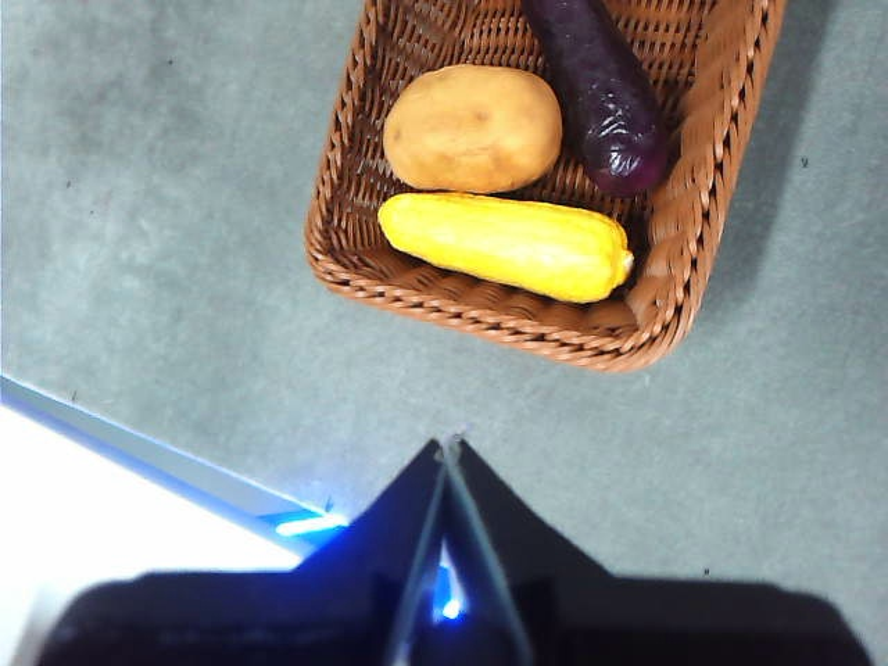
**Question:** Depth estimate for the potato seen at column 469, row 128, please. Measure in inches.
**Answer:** The depth of the potato seen at column 469, row 128 is 11.3 inches.

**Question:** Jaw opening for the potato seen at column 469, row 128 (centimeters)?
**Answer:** The potato seen at column 469, row 128 has a width of 5.6 centimeters.

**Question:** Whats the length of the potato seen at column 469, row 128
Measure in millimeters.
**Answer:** Based on the photo, the length of the potato seen at column 469, row 128 is estimated at 87 millimeters.

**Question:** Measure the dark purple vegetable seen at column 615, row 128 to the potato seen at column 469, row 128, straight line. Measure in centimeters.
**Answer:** The vector from the dark purple vegetable seen at column 615, row 128 to the potato seen at column 469, row 128 has a length of 6.5 centimeters.

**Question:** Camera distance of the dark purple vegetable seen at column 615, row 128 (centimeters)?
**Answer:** The camera sees the dark purple vegetable seen at column 615, row 128 at a depth of 28.0 centimeters.

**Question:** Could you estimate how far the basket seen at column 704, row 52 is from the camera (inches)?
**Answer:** The basket seen at column 704, row 52 sits 12.2 inches from the camera.

